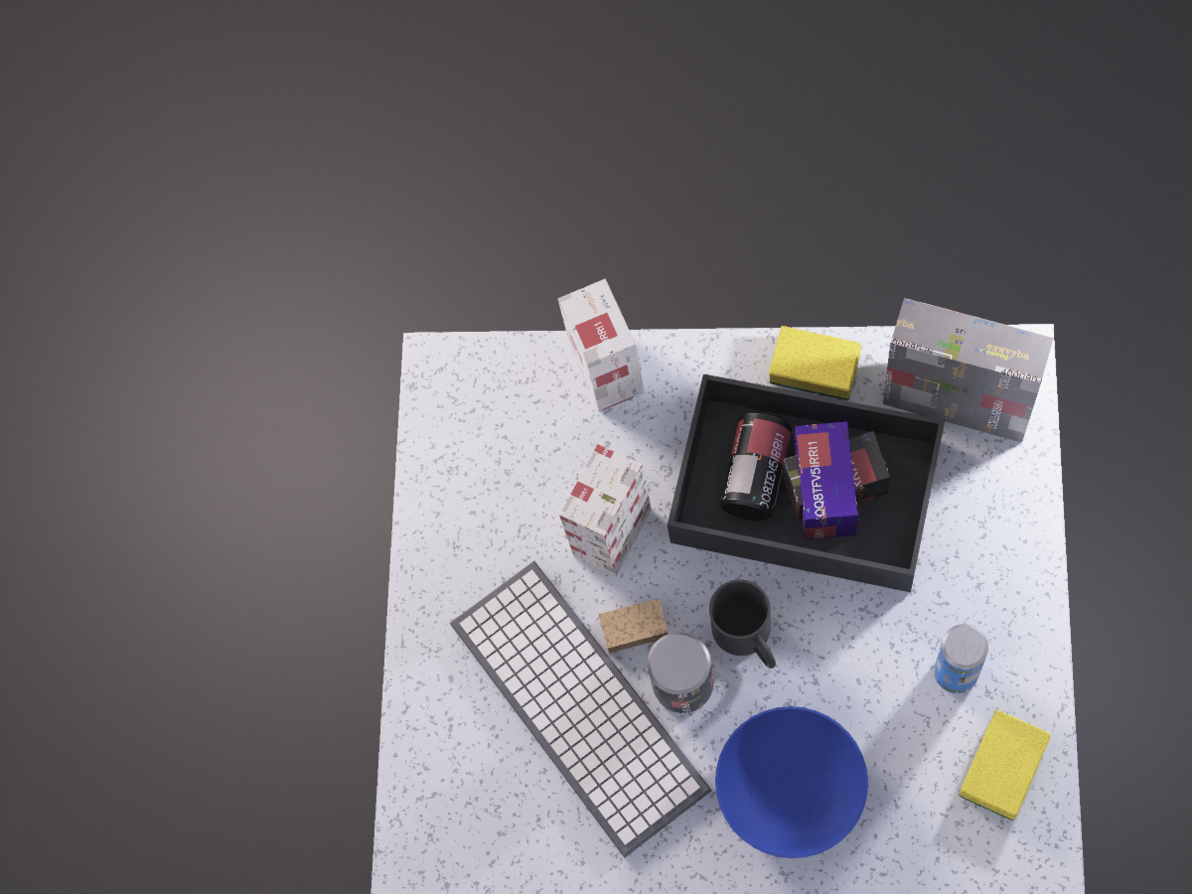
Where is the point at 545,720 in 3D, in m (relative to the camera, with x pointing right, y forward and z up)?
(-0.060, 2.463, -0.329)

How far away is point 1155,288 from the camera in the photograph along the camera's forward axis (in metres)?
3.48

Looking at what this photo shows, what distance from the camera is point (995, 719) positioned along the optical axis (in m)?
2.40

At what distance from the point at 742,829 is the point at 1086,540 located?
3.898 ft

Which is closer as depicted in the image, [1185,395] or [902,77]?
[1185,395]

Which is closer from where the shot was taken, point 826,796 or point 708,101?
point 826,796

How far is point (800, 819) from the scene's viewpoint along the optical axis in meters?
2.41

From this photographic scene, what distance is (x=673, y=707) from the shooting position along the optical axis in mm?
2442

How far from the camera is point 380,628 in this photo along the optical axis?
3.40 metres

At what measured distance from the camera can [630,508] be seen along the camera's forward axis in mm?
2436

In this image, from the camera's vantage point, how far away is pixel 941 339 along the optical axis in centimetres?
238.3

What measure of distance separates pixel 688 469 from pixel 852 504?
21.1cm

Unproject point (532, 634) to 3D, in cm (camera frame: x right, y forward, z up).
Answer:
(-7.7, 250.0, -22.8)

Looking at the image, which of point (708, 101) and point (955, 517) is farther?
point (708, 101)

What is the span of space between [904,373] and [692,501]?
0.31 meters

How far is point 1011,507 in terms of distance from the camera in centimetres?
251.8

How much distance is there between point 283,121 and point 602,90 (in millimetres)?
585
